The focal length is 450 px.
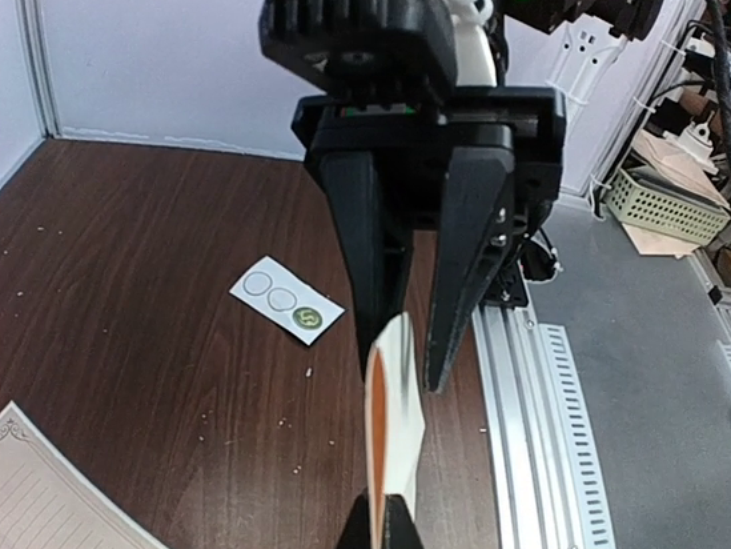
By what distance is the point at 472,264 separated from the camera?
13.8cm

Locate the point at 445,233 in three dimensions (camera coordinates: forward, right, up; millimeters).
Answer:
(139, 25, 13)

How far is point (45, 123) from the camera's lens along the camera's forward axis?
640 millimetres

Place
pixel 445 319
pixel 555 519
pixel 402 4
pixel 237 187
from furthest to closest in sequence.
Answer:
pixel 237 187 > pixel 555 519 > pixel 445 319 > pixel 402 4

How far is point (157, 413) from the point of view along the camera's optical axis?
14.66 inches

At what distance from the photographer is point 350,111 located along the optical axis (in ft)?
0.526

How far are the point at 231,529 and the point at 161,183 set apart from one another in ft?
1.539

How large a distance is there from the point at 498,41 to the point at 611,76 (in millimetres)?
577

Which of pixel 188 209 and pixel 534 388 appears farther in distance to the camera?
pixel 188 209

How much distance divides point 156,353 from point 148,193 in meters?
0.264

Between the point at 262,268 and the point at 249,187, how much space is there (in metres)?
0.160

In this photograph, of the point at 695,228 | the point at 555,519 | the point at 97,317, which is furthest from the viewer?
the point at 695,228

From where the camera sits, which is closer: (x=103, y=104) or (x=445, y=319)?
(x=445, y=319)

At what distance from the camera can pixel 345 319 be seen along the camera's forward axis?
0.488 metres

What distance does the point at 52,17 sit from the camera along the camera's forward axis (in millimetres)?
530

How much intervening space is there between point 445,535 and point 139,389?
31.3cm

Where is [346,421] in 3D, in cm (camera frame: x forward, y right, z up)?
(40.6, -1.8, -13.8)

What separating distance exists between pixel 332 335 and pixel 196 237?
0.704 ft

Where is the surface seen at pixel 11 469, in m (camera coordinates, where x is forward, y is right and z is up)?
(0.294, -0.324, -0.175)

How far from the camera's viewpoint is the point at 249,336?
45.0 cm

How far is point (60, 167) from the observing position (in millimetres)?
581

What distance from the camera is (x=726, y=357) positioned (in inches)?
21.74

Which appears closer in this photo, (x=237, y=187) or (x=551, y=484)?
(x=551, y=484)
